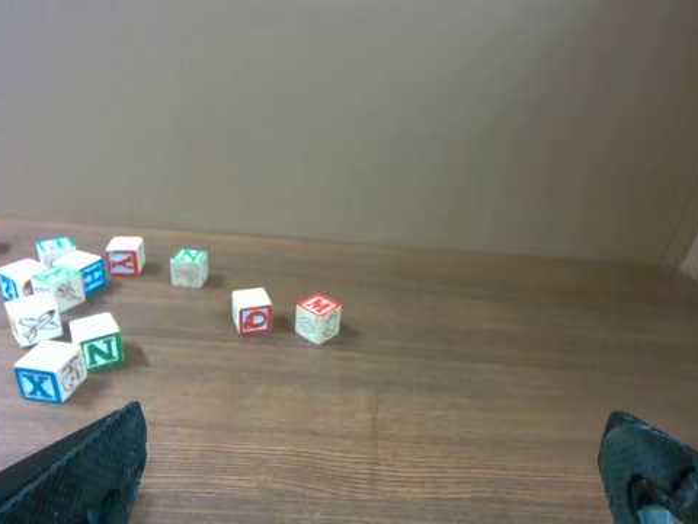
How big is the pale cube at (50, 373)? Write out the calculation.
Physical size ≈ 4.3 cm
Edges: (50, 341), (50, 402)
Size in the image = 402 − 341 = 61 px
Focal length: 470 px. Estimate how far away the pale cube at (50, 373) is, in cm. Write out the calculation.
Distance = focal length × physical size / size in the image = 470 × 4.3 / 61 = 33.1 cm
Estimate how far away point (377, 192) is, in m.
0.61
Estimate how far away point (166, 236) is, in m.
0.59
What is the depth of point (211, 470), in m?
0.29
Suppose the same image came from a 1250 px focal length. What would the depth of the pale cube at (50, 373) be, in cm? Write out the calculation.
Distance = focal length × physical size / size in the image = 1250 × 4.3 / 61 = 88.1 cm
